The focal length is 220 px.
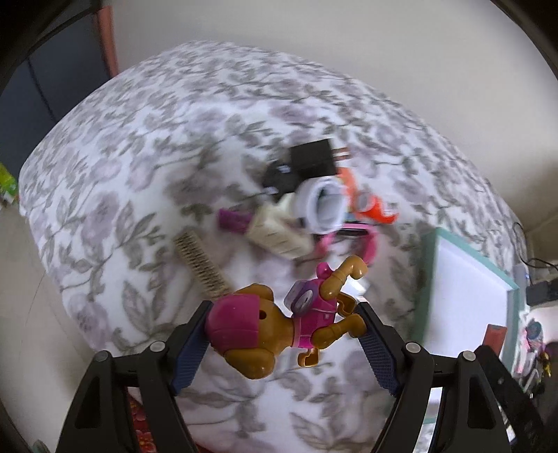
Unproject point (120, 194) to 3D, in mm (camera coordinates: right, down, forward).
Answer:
(-200, -61, 203)

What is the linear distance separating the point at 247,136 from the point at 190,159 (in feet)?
0.268

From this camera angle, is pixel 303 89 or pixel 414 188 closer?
pixel 414 188

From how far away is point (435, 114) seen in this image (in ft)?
1.129

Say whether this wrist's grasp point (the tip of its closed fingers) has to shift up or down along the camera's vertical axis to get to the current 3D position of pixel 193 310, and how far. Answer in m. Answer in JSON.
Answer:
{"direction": "down", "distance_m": 0.024}

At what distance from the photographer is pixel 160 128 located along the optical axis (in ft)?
0.814

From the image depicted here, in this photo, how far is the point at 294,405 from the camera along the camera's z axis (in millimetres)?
154

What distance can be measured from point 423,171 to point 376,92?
253 mm

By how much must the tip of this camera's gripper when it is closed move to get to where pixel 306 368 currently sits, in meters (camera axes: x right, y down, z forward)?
(0.021, 0.077, 0.039)

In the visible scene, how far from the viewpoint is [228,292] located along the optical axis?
17.1cm

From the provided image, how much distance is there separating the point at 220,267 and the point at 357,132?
0.929ft

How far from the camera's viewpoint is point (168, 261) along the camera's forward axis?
18.7 centimetres

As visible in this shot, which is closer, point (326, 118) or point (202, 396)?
point (202, 396)

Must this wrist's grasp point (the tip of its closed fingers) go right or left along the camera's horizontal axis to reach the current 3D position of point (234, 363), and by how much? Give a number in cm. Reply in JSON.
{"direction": "left", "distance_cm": 2.0}

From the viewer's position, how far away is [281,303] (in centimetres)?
18.9

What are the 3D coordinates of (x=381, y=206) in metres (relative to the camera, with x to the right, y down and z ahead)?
(0.101, -0.040, 0.202)

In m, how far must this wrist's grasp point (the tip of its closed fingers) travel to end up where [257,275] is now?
0.069

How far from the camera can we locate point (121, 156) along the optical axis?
0.731ft

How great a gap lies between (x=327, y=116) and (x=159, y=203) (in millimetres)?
280

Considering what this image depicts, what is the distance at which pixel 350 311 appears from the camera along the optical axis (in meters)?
0.107

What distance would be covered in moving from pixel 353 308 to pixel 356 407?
142mm

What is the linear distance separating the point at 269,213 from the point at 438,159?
0.377 meters

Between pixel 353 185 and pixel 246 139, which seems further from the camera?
pixel 246 139

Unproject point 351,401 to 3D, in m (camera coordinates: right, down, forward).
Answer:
(0.067, 0.153, 0.160)

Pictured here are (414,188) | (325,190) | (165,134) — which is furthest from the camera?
(414,188)

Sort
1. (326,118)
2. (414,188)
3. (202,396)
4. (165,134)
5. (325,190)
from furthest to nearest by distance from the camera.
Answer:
(326,118), (414,188), (165,134), (325,190), (202,396)

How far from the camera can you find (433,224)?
9.92 inches
